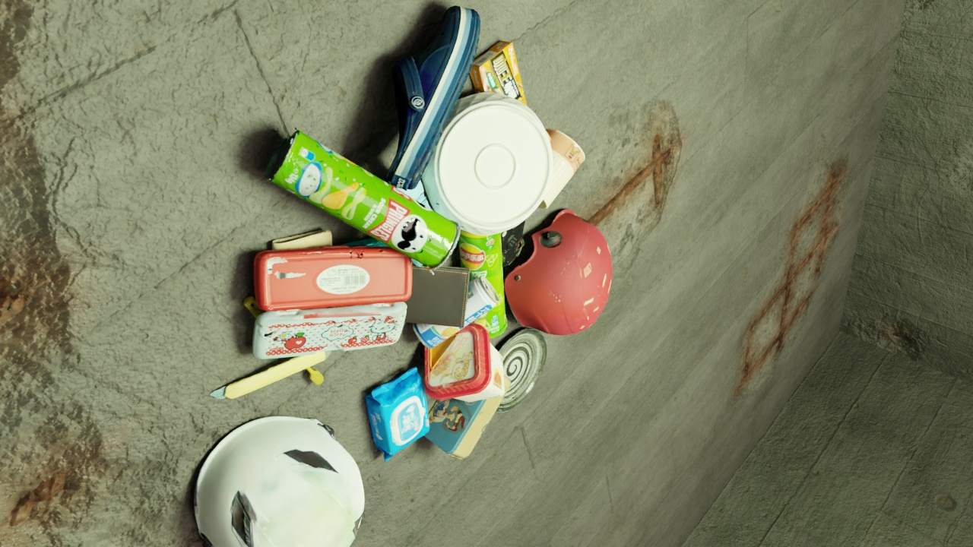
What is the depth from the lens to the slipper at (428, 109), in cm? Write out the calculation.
Edges: (462, 6), (387, 180)
Physical size parallel to the image plane ≈ 24.3 cm
Size in pixels = √((462 − 387)² + (180 − 6)²) = 189 px
Focal length ≈ 700 px
Depth = focal length × physical size ÷ size in pixels = 700 × 24.3 ÷ 189 = 90.0 cm
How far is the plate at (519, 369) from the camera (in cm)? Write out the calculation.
Edges: (515, 330), (515, 407)
Physical size parallel to the image plane ≈ 14.9 cm
Size in pixels = 407 − 330 = 77 px
Depth = focal length × physical size ÷ size in pixels = 700 × 14.9 ÷ 77 = 135.5 cm
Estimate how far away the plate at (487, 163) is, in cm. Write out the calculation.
Edges: (526, 105), (463, 230)
Physical size parallel to the image plane ≈ 20.3 cm
Size in pixels = √((526 − 463)² + (230 − 105)²) = 140 px
Depth = focal length × physical size ÷ size in pixels = 700 × 20.3 ÷ 140 = 101.5 cm
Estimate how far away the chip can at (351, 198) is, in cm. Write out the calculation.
Edges: (276, 151), (451, 254)
Physical size parallel to the image plane ≈ 24.7 cm
Size in pixels = √((451 − 276)² + (254 − 151)²) = 203 px
Depth = focal length × physical size ÷ size in pixels = 700 × 24.7 ÷ 203 = 85.2 cm
